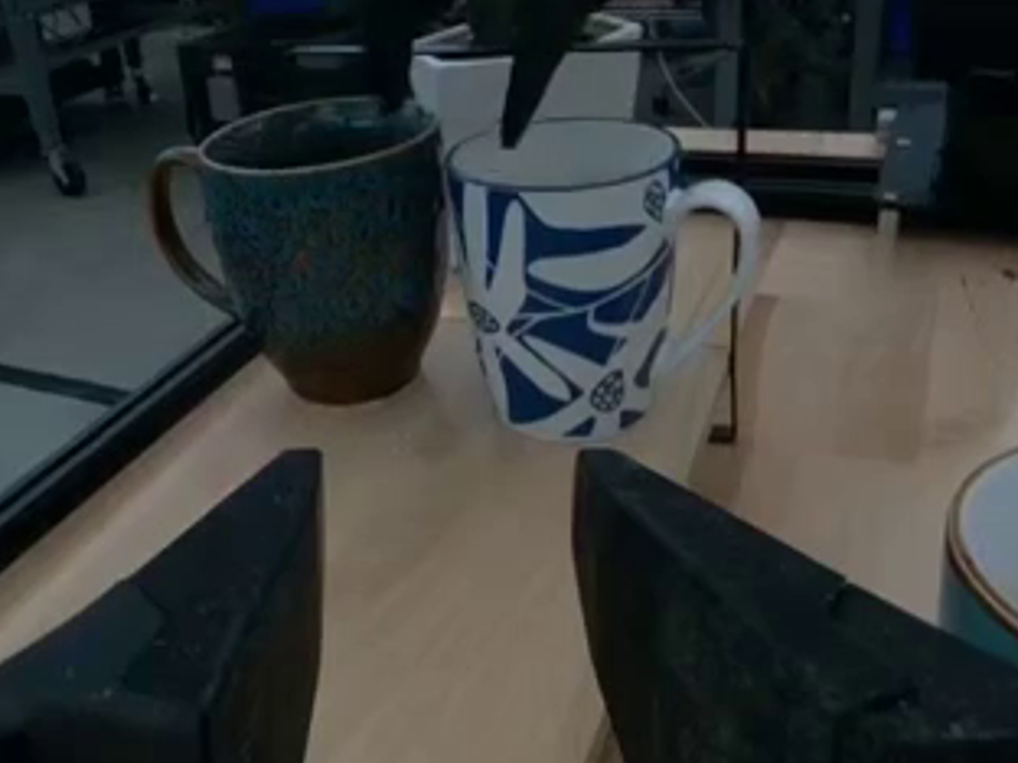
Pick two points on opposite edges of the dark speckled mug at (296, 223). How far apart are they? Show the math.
True size: about 12.8 cm
Endpoints: (296, 102), (296, 392)
Apparent size = 392 - 102 = 290 px
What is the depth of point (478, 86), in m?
0.599
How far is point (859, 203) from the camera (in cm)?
67.8
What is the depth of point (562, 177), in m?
0.398
